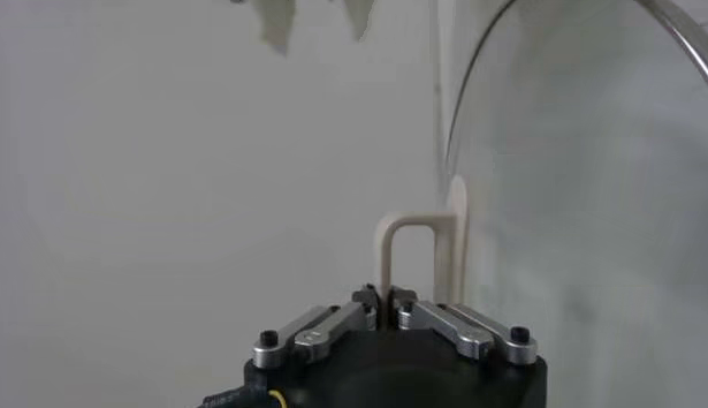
- Does the spot at (100, 45) appear deeper in the image than the spot at (633, 159)? Write 1 for yes and 0 for no.
- 1
- depth of the spot at (687, 292)
- 15.8 centimeters.
- Camera distance of the spot at (640, 184)?
- 18.0 centimeters.
- How far into the scene is the spot at (455, 62), counting from the camera?
- 46.3 centimeters.
- Is the spot at (205, 303) out past 45 centimeters from the camera? Write 1 for yes and 0 for no.
- 1
- Tell me how far it is between the spot at (633, 159) and the spot at (687, 292).
- 6.5 centimeters.
